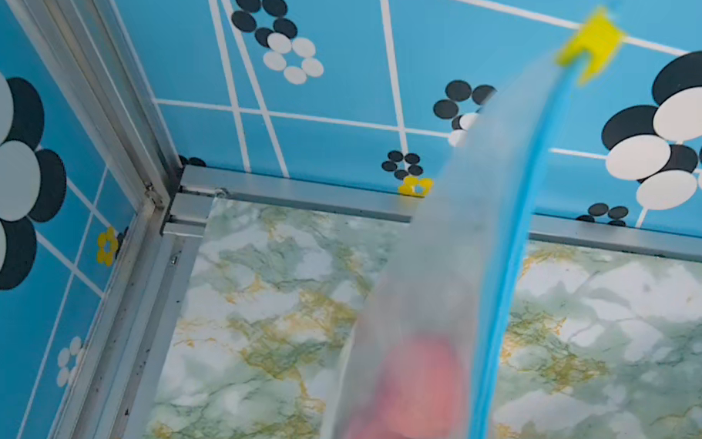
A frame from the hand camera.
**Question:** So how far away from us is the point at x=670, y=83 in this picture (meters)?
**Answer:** 0.370 m.

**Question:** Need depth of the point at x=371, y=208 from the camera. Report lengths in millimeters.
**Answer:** The depth is 502 mm.

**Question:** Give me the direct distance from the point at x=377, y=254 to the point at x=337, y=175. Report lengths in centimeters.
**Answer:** The distance is about 9.0 cm.

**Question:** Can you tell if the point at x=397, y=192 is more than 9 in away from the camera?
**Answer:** yes

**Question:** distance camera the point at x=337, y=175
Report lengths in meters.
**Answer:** About 0.518 m.

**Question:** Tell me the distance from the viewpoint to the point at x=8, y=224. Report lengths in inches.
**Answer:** The point at x=8, y=224 sits about 14.1 in away.

